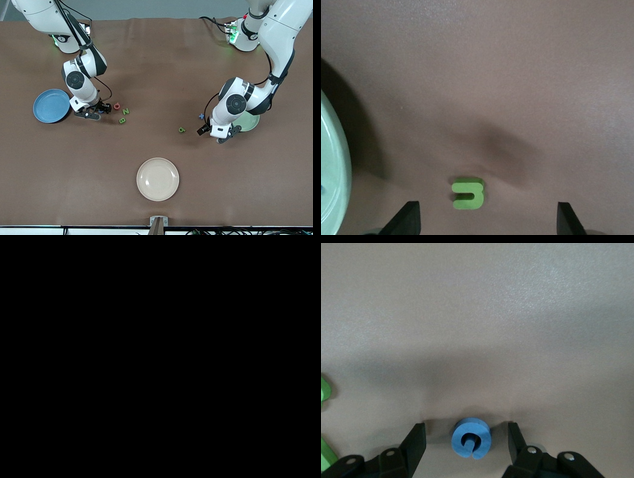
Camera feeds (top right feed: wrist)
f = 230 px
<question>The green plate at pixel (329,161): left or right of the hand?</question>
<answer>Left, as far as I can tell.</answer>
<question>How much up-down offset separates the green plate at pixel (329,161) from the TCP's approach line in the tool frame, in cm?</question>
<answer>Roughly 3.6cm up.</answer>
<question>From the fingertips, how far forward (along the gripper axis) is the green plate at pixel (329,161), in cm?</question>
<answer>It's 1.1cm.</answer>
